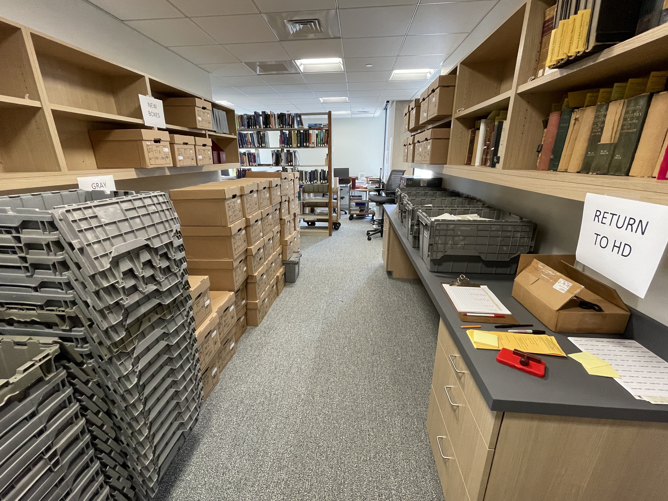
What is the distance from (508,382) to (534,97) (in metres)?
1.27

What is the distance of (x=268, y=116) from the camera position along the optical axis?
4997mm

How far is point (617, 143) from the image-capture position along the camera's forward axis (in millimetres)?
928

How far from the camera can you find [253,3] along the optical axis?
248cm

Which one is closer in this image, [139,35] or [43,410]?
[43,410]

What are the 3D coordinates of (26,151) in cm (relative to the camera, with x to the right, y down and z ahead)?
(-168, -54, 155)

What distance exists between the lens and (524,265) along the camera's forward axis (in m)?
1.33

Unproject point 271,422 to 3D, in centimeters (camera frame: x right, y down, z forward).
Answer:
(-35, 98, 157)

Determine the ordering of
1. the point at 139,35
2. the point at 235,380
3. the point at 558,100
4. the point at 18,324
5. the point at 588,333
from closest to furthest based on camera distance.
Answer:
the point at 18,324
the point at 588,333
the point at 558,100
the point at 235,380
the point at 139,35

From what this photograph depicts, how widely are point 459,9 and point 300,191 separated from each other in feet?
12.6

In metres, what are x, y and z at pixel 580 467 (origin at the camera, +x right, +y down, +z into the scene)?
(0.70, 0.62, 0.81)

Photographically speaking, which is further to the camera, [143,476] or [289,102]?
[289,102]

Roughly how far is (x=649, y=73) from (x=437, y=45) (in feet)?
10.0

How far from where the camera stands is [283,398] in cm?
173

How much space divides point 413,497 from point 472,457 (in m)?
0.53

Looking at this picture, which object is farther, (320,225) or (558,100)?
(320,225)

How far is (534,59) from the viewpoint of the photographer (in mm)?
1338

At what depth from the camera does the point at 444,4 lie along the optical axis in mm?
2547

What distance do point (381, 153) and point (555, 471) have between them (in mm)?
9938

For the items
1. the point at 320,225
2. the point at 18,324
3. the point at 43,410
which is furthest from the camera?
the point at 320,225

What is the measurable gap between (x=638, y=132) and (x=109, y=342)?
1.68 m

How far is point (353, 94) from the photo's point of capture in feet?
20.0

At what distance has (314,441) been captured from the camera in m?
1.46
